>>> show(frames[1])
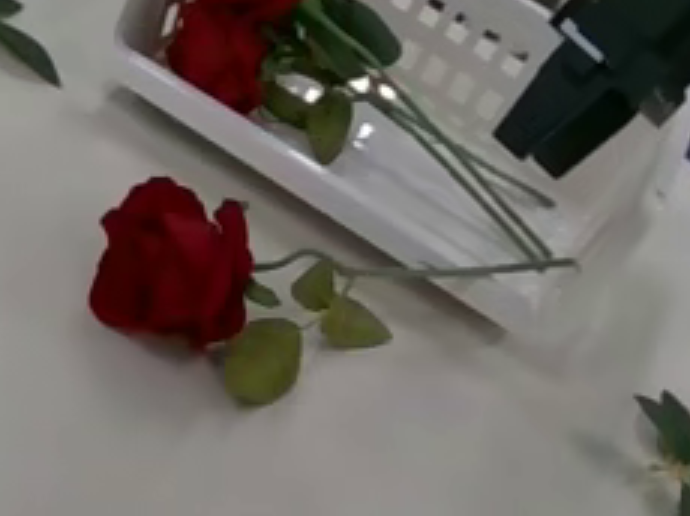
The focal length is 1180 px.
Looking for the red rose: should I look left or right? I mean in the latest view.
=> left
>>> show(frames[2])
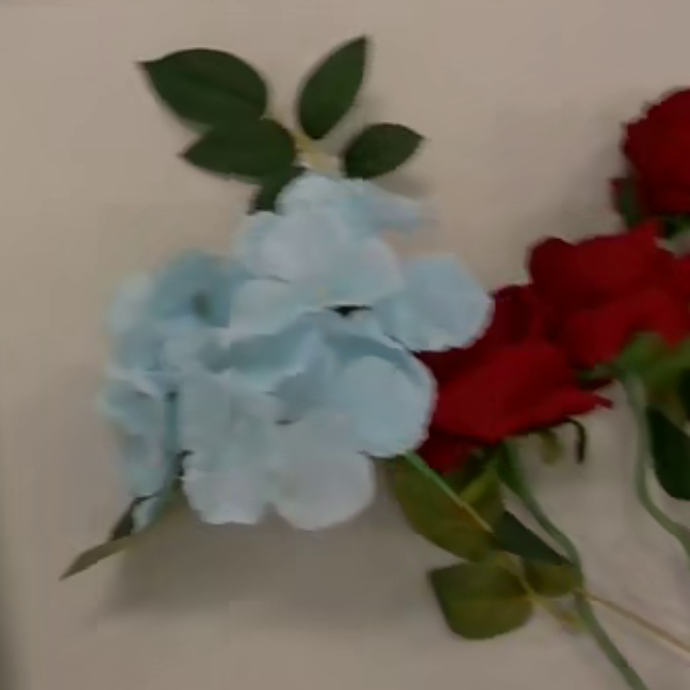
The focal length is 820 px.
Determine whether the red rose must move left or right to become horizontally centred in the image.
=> left
